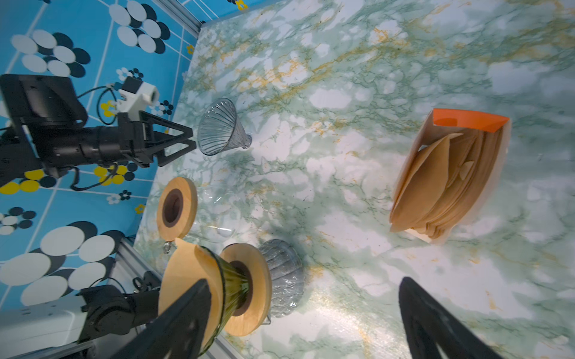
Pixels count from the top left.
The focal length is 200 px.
What is the range offset of the surface at (504, 280) behind the upright orange filter pack near (467, 123) (cm)? Answer: Something like 5.1 centimeters.
How far is the tinted dripper near (230, 280) from where the picture was taken (cm)? Answer: That's 21.0 centimeters.
Is distance camera to the surface at (466, 267) smaller than 10 centimeters? Answer yes or no. Answer: No
Now determine: the surface at (340, 189) or the surface at (253, 30), which is farther from the camera? Answer: the surface at (253, 30)
Range to the surface at (331, 299) (cm)? Answer: Roughly 30.0 centimeters from the viewpoint.
Camera distance of the surface at (287, 42) (cm)? Answer: About 45.6 centimeters.
Could you work out the distance between the tinted dripper near (230, 280) and the surface at (253, 30) (cm)? Answer: Close to 56.5 centimeters.
